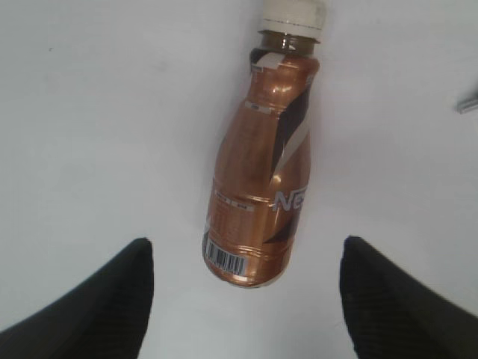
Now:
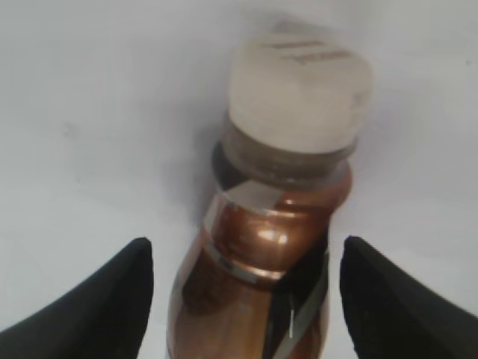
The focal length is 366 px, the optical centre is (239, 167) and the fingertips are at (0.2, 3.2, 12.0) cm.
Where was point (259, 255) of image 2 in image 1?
[272, 97]
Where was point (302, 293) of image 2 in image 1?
[295, 121]
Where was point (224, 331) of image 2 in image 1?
[252, 147]
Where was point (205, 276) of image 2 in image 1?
[242, 118]
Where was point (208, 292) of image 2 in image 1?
[243, 127]
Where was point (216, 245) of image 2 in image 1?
[249, 100]
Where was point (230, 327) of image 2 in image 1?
[254, 142]
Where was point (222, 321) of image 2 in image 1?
[250, 140]
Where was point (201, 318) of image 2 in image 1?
[239, 142]
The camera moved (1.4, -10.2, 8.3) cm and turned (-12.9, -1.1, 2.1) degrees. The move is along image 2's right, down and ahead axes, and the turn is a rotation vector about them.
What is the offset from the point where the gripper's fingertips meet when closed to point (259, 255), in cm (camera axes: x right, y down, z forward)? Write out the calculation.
In image 1: (272, 97)
Lens distortion: small
Without the rotation = (272, 97) rotated by (12.9, 1.1, -2.1) degrees = (277, 4)
Parallax in y = 4 - 255 = -251 px
Pixels from centre = 4 - 167 = -163 px
Depth = (focal length × move down - pixels from centre × move ahead) / parallax = (366 × (-10.2) - (-163) × 8.3) / (-251) = (-3733.2 - (-1352.9)) / (-251) = -2380.3 / (-251) = 9.5 cm
Right of the camera = (x - centre x) × depth / focal length = (259 - 239) × 9.5 / 366 = 0.5 cm
Down from the camera = (y - centre y) × depth / focal length = (255 - 167) × 9.5 / 366 = 2.3 cm
Offset = (right, down, depth) - fingertips = (0.5, 2.3, 9.5) - (0.2, 3.2, 12.0) = (0.3, -0.9, -2.5) cm
Between the fingers? maybe
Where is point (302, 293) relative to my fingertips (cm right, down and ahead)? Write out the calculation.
In image 1: (295, 121)
Lens distortion: small
Without the rotation = (295, 121) rotated by (12.9, 1.1, -2.1) degrees = (302, 31)
Parallax in y = 31 - 293 = -262 px
Pixels from centre = 31 - 167 = -136 px
Depth = (focal length × move down - pixels from centre × move ahead) / parallax = (366 × (-10.2) - (-136) × 8.3) / (-262) = (-3733.2 - (-1128.8)) / (-262) = -2604.4 / (-262) = 9.9 cm
Right of the camera = (x - centre x) × depth / focal length = (302 - 239) × 9.9 / 366 = 1.7 cm
Down from the camera = (y - centre y) × depth / focal length = (293 - 167) × 9.9 / 366 = 3.4 cm
Offset = (right, down, depth) - fingertips = (1.7, 3.4, 9.9) - (0.2, 3.2, 12.0) = (1.5, 0.2, -2.1) cm
Between the fingers? yes
